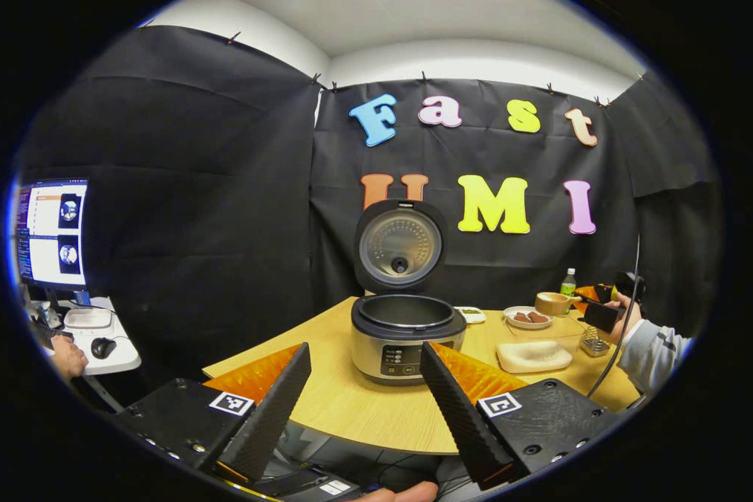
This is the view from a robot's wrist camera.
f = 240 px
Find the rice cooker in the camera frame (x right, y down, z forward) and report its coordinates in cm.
(5.4, 16.0, 40.2)
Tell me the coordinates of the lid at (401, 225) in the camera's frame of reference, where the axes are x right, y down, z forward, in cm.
(5.9, -4.1, 50.7)
